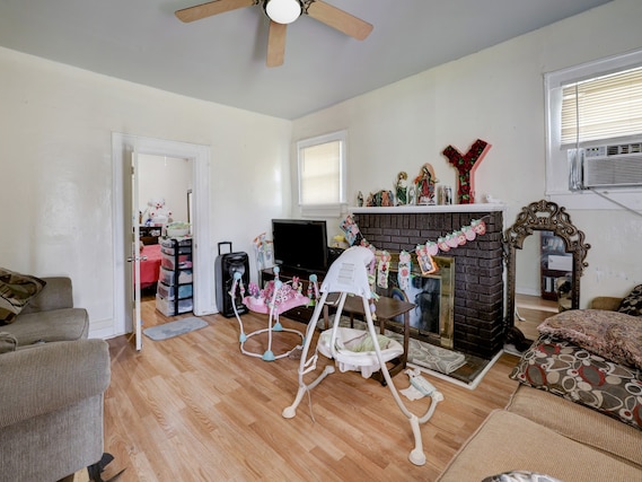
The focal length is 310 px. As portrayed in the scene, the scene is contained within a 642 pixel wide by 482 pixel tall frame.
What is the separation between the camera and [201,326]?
3.58 m

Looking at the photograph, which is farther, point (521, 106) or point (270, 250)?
point (270, 250)

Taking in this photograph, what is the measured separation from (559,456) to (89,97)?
4281 millimetres

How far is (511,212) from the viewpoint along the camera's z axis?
2.78 m

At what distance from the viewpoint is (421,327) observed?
322 cm

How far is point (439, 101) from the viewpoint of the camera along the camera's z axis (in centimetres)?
315

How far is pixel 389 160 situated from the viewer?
11.7 ft

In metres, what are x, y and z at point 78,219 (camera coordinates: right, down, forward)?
(-2.42, -0.21, 3.04)

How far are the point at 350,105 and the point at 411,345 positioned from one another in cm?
288

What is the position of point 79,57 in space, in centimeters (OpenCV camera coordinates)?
(-218, -165, 274)

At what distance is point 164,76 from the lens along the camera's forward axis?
3.16 meters

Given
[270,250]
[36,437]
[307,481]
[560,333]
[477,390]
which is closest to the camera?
[36,437]

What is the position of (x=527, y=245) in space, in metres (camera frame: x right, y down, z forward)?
(1.75, 0.04, 2.74)

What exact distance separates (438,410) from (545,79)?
104 inches

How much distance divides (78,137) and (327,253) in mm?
2816

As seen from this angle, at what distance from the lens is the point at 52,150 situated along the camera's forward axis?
287 centimetres

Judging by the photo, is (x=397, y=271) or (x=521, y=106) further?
(x=397, y=271)

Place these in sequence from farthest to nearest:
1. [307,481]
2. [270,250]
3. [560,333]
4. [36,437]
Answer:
[270,250] → [560,333] → [307,481] → [36,437]

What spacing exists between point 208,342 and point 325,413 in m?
1.63

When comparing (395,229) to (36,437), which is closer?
(36,437)

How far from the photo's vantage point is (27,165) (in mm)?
2751

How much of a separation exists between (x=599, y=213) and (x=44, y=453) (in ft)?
11.8

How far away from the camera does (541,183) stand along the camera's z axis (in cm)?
262
